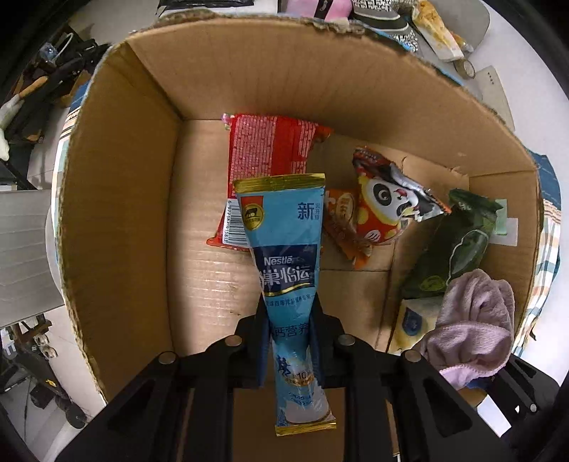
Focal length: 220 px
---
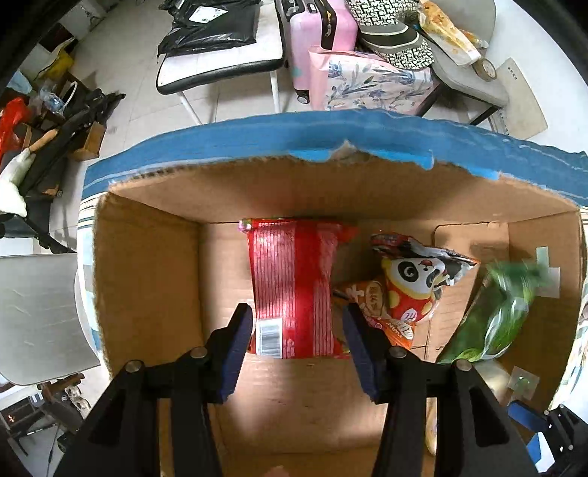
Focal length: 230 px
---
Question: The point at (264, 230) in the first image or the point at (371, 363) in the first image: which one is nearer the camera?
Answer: the point at (371, 363) in the first image

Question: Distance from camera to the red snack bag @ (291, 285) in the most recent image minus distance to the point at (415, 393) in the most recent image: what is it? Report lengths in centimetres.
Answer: approx. 8.9 centimetres

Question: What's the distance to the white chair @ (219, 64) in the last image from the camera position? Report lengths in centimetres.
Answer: approx. 51.8 centimetres

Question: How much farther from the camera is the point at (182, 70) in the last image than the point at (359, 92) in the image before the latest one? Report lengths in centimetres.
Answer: 42.0 centimetres

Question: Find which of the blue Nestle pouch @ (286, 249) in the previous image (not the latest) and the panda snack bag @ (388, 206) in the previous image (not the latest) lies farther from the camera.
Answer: the panda snack bag

